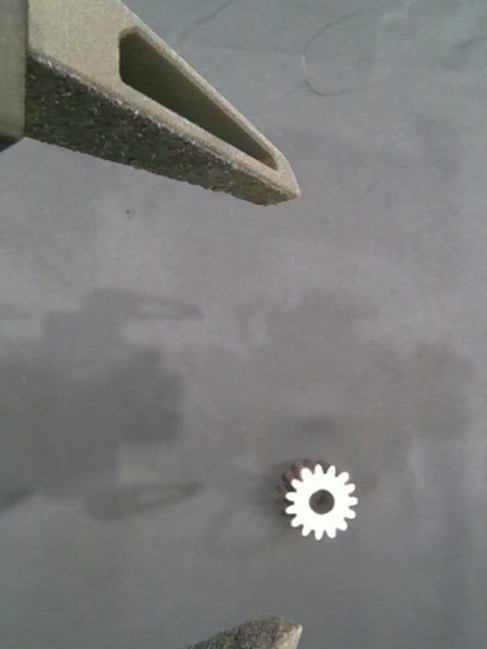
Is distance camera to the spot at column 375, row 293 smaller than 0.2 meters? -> nope
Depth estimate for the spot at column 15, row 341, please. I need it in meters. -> 0.313 meters
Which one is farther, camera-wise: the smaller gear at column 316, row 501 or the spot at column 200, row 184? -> the smaller gear at column 316, row 501
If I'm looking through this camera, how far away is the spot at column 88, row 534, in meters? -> 0.306 meters
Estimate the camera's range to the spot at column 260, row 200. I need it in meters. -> 0.127 meters
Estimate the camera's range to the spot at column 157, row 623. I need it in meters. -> 0.304 meters
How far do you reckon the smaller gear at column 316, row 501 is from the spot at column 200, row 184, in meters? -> 0.237 meters
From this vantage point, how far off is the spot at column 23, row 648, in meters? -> 0.296 meters
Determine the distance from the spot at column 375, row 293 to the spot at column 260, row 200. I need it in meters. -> 0.223 meters
